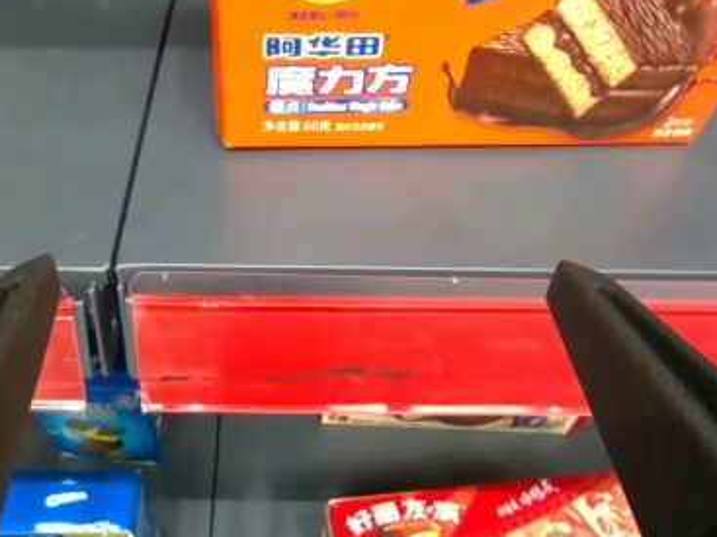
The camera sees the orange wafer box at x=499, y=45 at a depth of 221 millimetres.
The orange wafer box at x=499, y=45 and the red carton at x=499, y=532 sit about 337 millimetres from each other.
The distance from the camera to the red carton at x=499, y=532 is 441 millimetres.
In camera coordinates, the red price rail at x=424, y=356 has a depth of 208 millimetres.
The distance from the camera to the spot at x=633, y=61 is 232 millimetres.
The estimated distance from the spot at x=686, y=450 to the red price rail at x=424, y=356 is 121 millimetres.
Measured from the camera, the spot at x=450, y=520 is 442 millimetres away.
